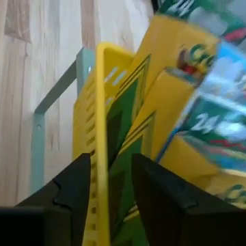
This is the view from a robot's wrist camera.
- finger-to-crayon boxes located at (199, 123) gap: 4.4cm
